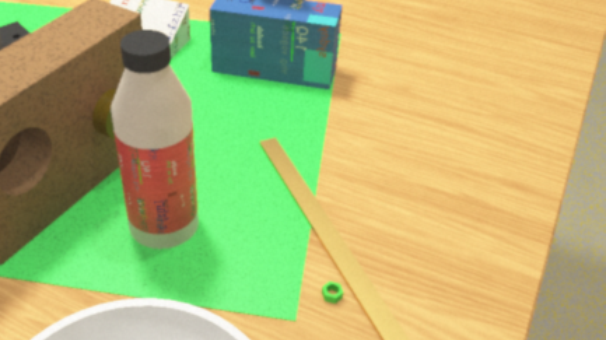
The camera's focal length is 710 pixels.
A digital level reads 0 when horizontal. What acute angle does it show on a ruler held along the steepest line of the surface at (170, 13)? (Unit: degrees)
28
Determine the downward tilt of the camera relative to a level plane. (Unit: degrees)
41
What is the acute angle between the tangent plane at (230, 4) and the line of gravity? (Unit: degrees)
89
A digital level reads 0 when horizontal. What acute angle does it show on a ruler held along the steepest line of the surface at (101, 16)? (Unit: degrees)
0
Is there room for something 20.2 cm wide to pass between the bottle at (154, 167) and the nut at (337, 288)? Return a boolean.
False
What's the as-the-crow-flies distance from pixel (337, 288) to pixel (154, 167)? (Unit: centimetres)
14.8
